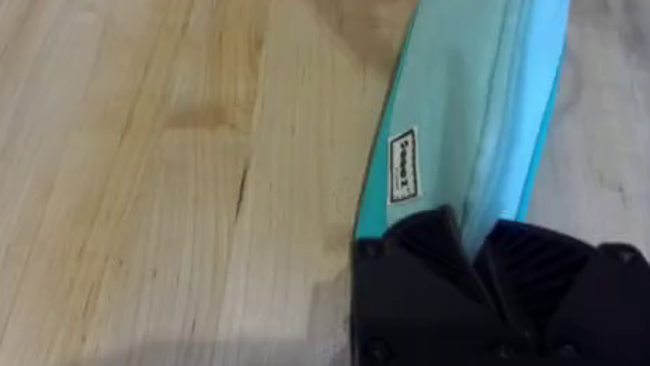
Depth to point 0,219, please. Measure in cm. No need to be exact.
Approximately 25 cm.
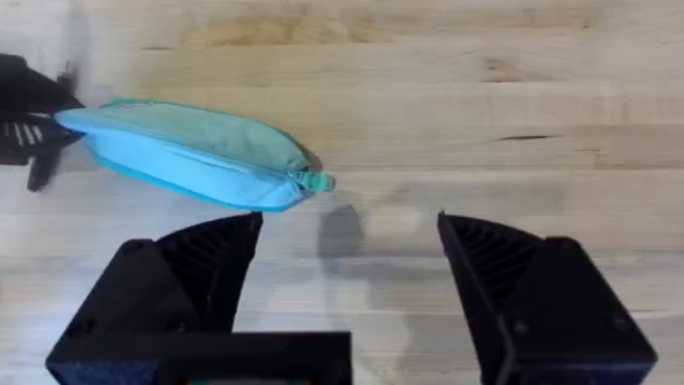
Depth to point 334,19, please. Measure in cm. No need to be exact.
Approximately 42 cm.
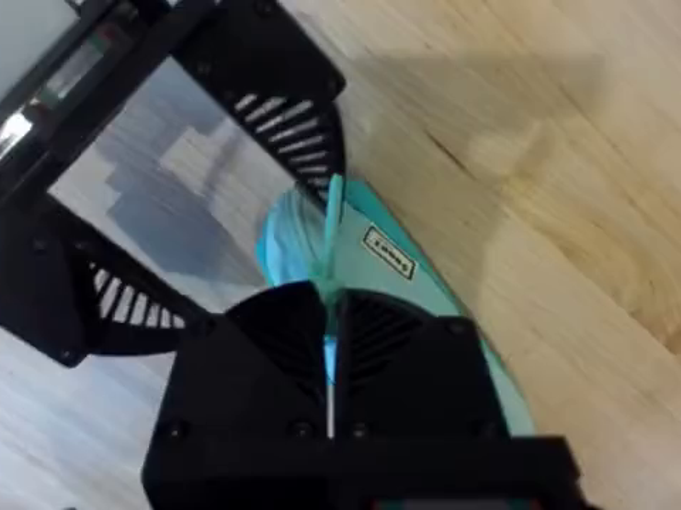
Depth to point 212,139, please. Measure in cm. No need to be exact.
Approximately 30 cm.
